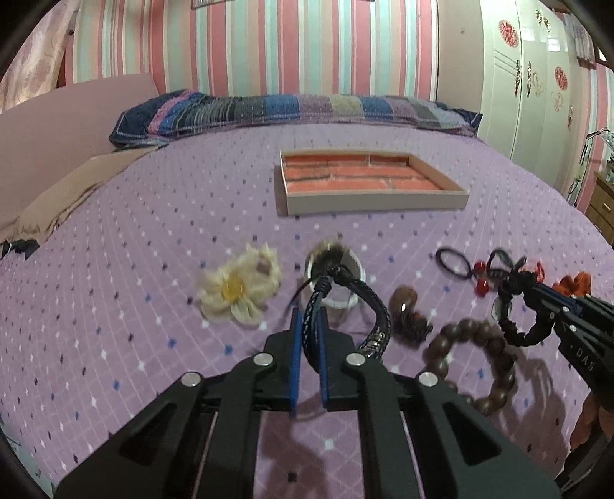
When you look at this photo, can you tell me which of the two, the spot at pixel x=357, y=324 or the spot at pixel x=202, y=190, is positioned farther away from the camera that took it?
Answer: spot at pixel x=202, y=190
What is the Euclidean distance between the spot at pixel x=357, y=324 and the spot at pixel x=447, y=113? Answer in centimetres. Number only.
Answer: 159.8
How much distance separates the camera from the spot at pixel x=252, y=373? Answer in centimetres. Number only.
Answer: 6.8
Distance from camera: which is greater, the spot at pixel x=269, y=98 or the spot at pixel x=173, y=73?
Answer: spot at pixel x=173, y=73
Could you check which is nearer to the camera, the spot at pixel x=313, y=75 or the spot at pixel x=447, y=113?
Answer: spot at pixel x=447, y=113
